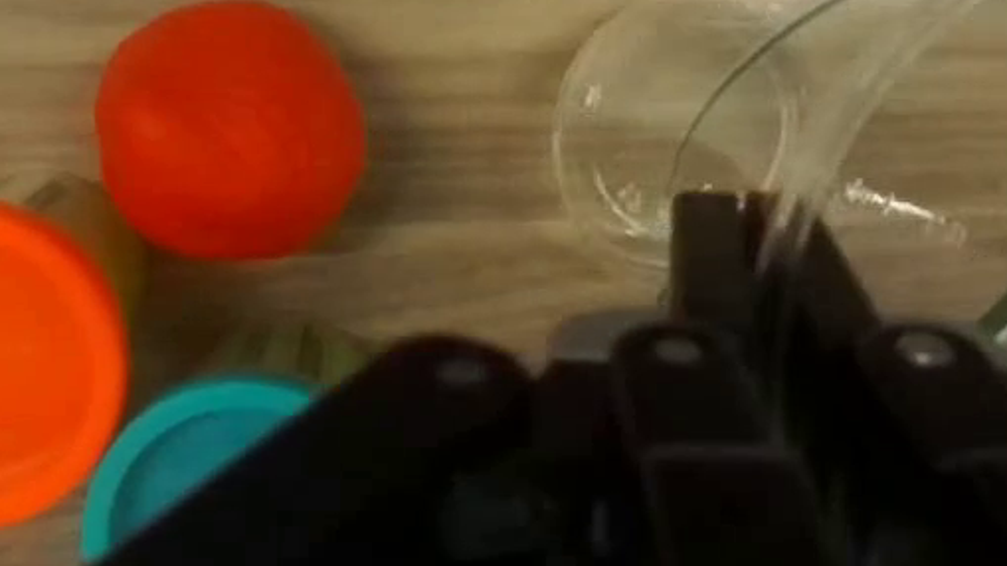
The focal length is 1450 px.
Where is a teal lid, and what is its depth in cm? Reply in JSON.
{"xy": [206, 422], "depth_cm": 22.6}
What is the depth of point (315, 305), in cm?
27.7
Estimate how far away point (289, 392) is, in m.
0.222
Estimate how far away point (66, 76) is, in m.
0.268
